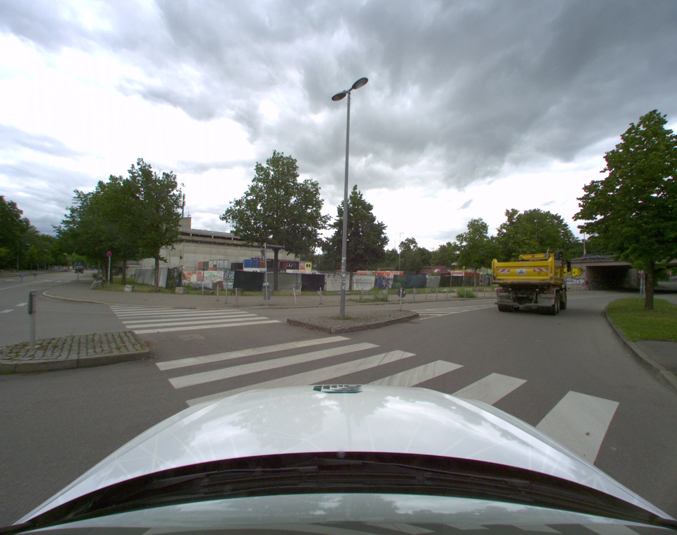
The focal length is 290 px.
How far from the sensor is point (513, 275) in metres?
14.3

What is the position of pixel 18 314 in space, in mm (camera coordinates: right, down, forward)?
(-12035, 1742, 10742)

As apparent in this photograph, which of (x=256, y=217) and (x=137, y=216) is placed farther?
(x=137, y=216)

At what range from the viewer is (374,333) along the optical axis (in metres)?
8.30

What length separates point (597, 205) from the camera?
1454cm

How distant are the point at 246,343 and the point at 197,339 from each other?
1.36m

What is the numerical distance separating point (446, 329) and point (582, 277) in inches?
2478

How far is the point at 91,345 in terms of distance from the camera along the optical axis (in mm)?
5727

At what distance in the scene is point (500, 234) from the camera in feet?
158

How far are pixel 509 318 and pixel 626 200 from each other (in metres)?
7.71

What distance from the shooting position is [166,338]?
7233 mm

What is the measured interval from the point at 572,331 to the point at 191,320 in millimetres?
12632

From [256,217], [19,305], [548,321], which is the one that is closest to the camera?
[548,321]

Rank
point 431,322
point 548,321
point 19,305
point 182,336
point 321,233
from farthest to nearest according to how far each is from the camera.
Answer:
point 321,233
point 19,305
point 548,321
point 431,322
point 182,336

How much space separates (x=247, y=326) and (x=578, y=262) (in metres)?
67.9

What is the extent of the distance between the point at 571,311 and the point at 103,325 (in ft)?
70.0

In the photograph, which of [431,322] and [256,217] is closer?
[431,322]

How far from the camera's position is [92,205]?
90.1 feet

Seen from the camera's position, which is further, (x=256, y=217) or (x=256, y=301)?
(x=256, y=217)

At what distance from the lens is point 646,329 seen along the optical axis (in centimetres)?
869

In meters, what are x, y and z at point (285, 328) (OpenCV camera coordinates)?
(-1.65, 1.85, 8.99)

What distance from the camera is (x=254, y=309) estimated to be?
1393cm

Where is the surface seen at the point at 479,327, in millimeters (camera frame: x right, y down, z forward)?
(4639, 1977, 9796)
